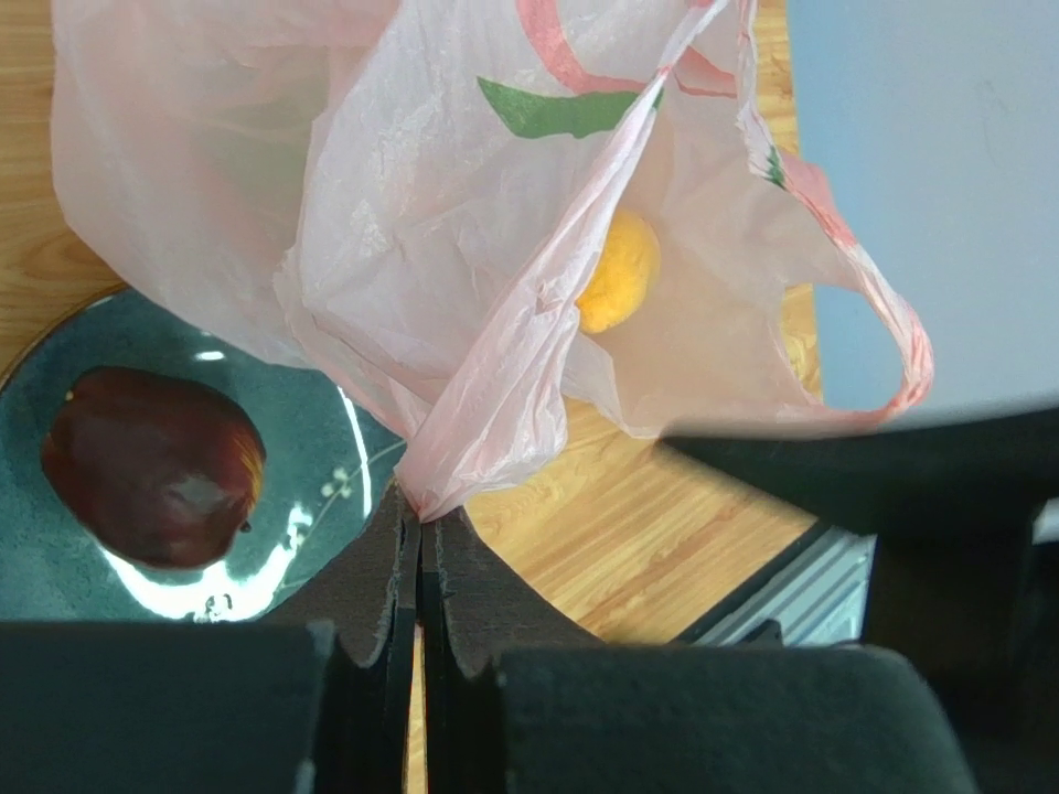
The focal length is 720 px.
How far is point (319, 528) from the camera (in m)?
0.376
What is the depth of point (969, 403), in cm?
66.3
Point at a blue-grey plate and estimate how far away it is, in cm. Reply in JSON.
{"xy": [34, 569], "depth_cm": 28.9}
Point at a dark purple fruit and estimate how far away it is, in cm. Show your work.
Location: (152, 444)
Endpoints: (50, 430), (255, 503)
Span in pixels = sqrt((255 - 50)**2 + (503 - 430)**2) = 218 px
True span ~ 7.9 cm
Depth = focal length * true span / span in pixels = 720 * 7.9 / 218 = 26.1 cm
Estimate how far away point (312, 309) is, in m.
0.145
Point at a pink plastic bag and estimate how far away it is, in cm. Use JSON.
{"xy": [349, 167], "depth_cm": 13.9}
